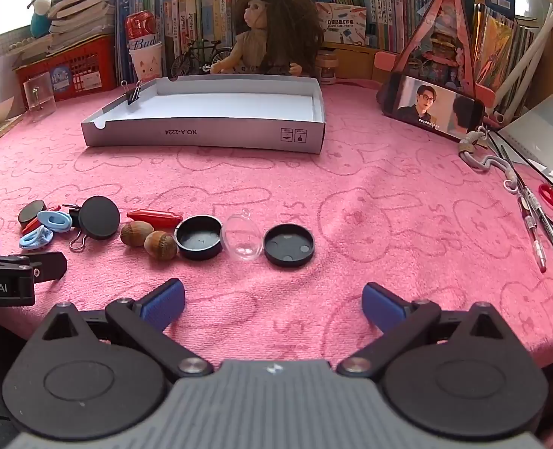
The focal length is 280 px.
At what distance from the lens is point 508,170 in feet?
0.931

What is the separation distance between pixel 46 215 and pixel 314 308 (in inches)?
8.74

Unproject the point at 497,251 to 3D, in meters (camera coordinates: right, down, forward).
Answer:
(0.190, 0.025, 0.185)

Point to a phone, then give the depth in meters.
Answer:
(435, 108), 0.361 meters

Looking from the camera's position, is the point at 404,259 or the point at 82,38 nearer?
the point at 404,259

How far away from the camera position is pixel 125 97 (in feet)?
1.209

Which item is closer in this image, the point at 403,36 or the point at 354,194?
the point at 354,194

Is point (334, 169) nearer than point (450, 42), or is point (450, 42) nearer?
point (334, 169)

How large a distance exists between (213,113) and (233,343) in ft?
1.073

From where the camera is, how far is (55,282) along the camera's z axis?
0.151 metres

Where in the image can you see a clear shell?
[242, 239]

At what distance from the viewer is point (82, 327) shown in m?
0.063

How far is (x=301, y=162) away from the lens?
274 millimetres

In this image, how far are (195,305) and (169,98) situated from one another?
0.416 metres

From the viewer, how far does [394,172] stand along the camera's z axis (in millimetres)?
269

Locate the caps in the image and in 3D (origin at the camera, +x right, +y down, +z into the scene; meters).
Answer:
(199, 237), at (-0.052, 0.009, 0.187)

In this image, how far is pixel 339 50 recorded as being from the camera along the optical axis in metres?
0.523

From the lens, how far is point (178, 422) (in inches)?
1.53

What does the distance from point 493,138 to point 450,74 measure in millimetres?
149

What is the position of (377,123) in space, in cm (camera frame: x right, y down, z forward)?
(14.8, -14.7, 37.4)
